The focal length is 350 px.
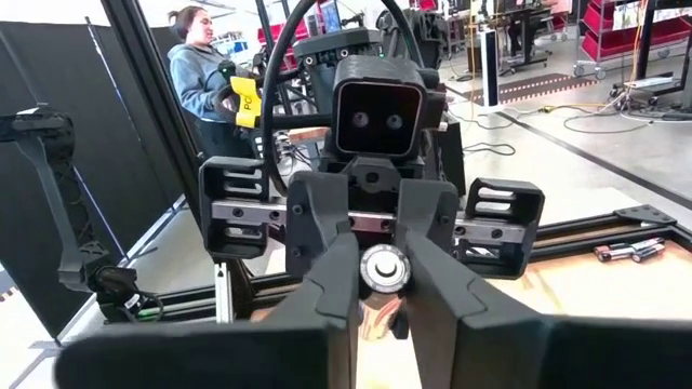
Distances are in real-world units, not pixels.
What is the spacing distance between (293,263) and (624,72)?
5.483 meters

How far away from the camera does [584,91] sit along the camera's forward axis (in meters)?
4.308

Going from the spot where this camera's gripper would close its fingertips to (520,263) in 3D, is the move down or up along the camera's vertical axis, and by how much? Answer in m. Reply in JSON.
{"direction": "down", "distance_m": 0.022}

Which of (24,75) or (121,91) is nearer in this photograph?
(24,75)

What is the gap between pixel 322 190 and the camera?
168mm

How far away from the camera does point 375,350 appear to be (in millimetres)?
500

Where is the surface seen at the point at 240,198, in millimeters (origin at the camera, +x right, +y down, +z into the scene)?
(-59, 3, 198)

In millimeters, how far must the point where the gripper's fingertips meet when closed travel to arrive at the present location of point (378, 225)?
76

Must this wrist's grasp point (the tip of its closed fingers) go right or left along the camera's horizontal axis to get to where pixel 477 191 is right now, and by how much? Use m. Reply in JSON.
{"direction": "right", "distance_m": 0.062}

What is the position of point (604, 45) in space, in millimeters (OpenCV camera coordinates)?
(3224, -1814, 4311)

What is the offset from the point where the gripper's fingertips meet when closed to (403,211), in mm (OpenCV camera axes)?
(17, -10, 55)

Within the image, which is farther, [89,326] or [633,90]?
[633,90]

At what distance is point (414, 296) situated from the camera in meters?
0.085

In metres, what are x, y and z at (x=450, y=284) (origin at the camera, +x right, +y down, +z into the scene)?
(0.022, 0.019, 0.072)

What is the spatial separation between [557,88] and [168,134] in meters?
5.286

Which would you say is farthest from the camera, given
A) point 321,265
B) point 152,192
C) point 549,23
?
point 549,23

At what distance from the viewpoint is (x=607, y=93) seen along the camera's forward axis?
4033mm

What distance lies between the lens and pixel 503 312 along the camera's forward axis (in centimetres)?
6.2

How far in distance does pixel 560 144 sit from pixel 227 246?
357.7cm

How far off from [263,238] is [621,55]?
559.4 cm

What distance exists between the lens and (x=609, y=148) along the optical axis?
2.864m

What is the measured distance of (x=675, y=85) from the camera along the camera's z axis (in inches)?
129.45

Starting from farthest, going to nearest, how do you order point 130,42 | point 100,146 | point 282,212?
point 100,146 → point 130,42 → point 282,212

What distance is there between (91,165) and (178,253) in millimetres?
919

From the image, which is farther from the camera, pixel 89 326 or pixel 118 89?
pixel 118 89

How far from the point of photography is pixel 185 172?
0.530 meters

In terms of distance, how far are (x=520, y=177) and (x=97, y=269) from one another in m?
2.788
